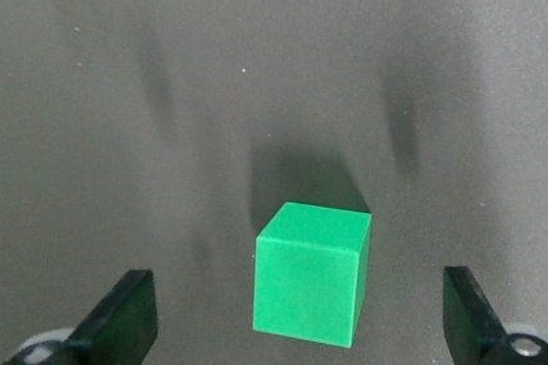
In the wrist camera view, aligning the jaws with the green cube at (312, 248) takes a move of 0.4 centimetres right and 1.7 centimetres up.
